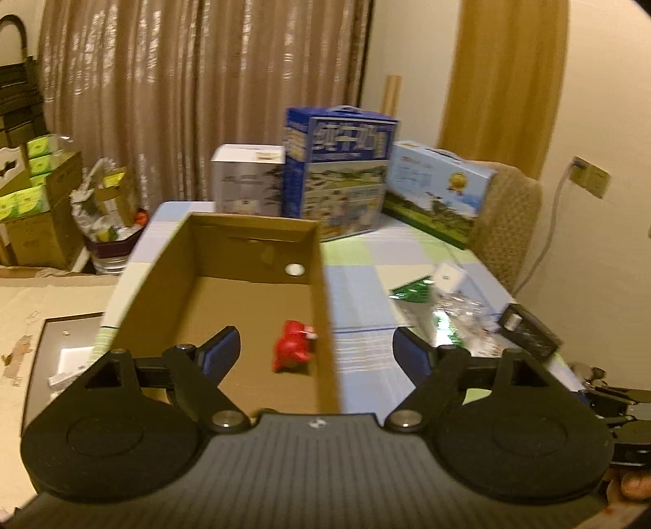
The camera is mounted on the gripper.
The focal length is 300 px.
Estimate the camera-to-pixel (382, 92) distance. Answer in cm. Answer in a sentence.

The camera sees pixel (382, 92) at a depth of 113.0 cm.

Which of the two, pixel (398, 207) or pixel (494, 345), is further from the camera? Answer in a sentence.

Given pixel (398, 207) and pixel (494, 345), the farther one from the lens is pixel (398, 207).

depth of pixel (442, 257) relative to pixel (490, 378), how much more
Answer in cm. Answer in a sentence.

Relative to pixel (490, 378), pixel (442, 257) is further back by 59.3 cm.

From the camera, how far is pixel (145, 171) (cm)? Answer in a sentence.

Along the camera's viewing axis, pixel (145, 171) is 144.9 cm out.

